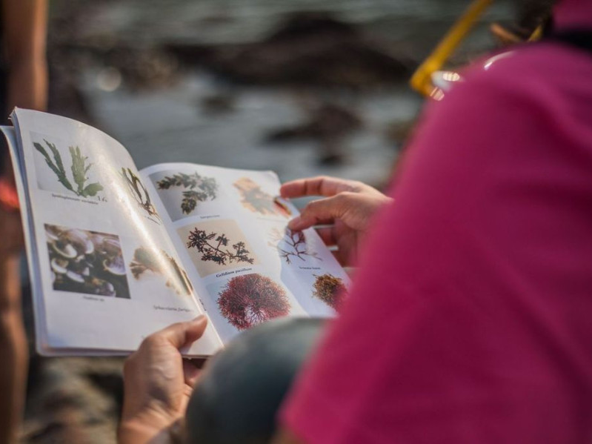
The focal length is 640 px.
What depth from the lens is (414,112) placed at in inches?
180

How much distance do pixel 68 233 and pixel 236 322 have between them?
29cm

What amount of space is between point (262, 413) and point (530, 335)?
0.24 metres

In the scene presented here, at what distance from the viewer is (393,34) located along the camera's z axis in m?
6.19

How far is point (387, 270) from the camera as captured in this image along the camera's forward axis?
0.45m

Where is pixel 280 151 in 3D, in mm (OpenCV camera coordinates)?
(-94, -424, 3854)

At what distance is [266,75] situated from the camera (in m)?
5.11

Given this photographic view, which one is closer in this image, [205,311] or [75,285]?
[75,285]

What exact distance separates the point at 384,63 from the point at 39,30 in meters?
4.01

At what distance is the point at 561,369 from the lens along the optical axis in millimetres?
426

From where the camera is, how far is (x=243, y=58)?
5.34 meters

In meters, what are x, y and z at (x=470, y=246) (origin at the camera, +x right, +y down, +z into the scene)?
(0.12, 0.02, 0.42)

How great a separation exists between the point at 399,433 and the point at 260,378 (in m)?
0.15

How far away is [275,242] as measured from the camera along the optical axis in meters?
1.20

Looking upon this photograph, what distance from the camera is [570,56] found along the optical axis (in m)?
0.44

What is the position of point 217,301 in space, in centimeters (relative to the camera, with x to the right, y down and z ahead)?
(-13, 13, 103)

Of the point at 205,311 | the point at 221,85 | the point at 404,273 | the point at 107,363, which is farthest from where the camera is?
the point at 221,85

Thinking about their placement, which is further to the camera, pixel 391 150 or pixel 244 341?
pixel 391 150

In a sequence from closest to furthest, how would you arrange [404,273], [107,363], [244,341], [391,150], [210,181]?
[404,273]
[244,341]
[210,181]
[107,363]
[391,150]

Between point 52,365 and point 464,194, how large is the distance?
5.97 ft

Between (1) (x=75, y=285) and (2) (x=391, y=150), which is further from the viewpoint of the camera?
(2) (x=391, y=150)

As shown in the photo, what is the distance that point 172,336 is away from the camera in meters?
0.88

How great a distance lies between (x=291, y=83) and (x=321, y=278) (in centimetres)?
399
